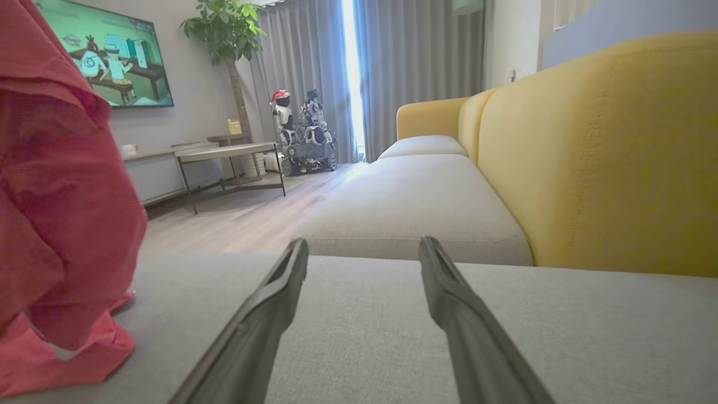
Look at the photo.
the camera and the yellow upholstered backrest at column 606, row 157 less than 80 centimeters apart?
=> Yes.
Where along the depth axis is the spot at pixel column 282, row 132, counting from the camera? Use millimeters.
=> It's roughly 3657 millimeters from the lens.
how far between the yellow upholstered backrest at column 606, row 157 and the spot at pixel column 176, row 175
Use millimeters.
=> Around 2810 millimeters.
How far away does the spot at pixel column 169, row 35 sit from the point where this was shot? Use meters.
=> It's about 2.62 meters away.
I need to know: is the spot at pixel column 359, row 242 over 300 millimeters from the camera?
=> Yes.
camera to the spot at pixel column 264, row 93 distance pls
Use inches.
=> That's 155 inches.
